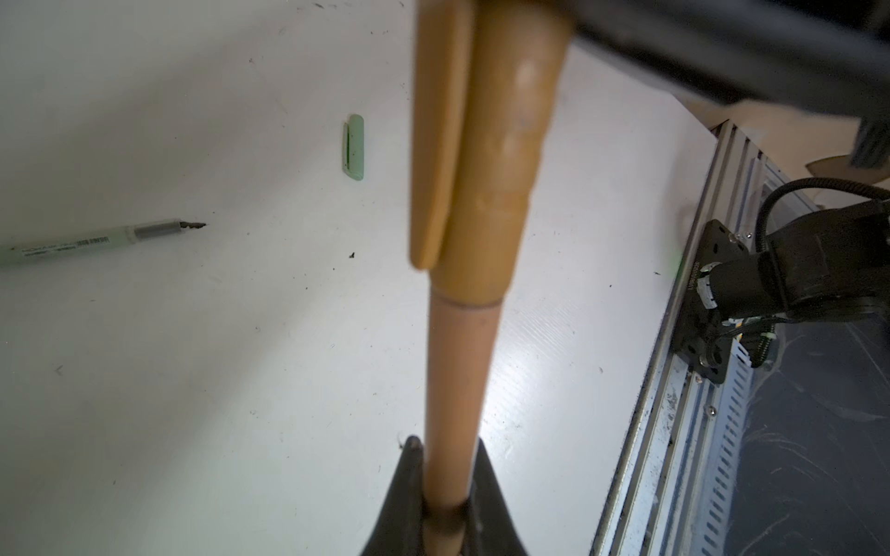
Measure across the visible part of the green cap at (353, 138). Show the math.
True span ≈ 5.8 cm
Edge pixels: (353, 114), (353, 179)
Apparent span = 179 − 114 = 65 px
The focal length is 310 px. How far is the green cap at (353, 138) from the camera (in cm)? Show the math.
Depth = focal length × true span ÷ apparent span = 310 × 5.8 ÷ 65 = 27.7 cm
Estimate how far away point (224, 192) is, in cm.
24.1
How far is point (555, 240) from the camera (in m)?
0.33
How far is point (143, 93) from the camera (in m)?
0.24
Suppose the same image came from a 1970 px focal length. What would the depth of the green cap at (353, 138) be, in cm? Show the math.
Depth = focal length × true span ÷ apparent span = 1970 × 5.8 ÷ 65 = 175.8 cm
